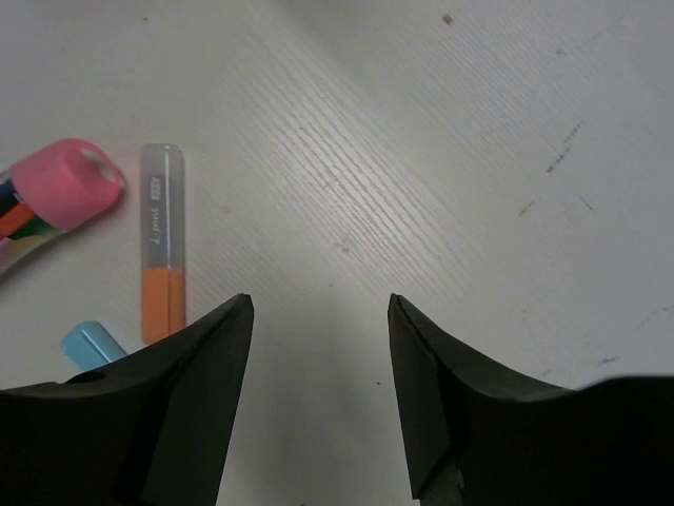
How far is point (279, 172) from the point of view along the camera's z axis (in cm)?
25.0

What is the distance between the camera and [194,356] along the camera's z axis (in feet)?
0.298

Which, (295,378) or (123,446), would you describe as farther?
(295,378)

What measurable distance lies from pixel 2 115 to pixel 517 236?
1.059 ft

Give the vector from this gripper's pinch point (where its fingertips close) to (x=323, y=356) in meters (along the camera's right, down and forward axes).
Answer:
(-0.002, 0.042, 0.099)

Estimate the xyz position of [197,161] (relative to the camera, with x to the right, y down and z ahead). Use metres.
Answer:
(-0.085, -0.059, 0.250)

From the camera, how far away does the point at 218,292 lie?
0.248 m

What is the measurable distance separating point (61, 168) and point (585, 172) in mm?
298

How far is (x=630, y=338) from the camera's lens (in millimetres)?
252

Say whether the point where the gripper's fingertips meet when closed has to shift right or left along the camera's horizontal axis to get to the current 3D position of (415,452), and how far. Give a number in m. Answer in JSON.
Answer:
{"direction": "right", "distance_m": 0.026}

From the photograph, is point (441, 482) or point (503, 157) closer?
point (441, 482)

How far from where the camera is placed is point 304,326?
249 mm

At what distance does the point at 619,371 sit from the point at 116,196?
0.319 m

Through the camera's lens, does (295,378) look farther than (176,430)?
Yes

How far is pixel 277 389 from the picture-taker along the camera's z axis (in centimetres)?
24.8

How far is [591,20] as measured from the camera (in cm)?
25.5

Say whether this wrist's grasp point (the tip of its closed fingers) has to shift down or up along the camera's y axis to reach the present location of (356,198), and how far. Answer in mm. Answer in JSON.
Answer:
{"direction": "up", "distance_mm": 53}

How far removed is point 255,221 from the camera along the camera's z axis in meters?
0.250

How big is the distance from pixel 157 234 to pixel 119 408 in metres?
0.194

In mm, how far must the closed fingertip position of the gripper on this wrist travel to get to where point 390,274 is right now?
108

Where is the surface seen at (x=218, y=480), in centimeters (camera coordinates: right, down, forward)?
(-3.2, 6.0, 11.1)

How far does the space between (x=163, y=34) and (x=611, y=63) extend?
279 millimetres

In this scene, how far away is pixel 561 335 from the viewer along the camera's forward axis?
25.1 cm

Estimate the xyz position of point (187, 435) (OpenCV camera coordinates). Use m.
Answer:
(-0.032, 0.037, 0.087)

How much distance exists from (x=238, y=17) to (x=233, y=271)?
156 millimetres
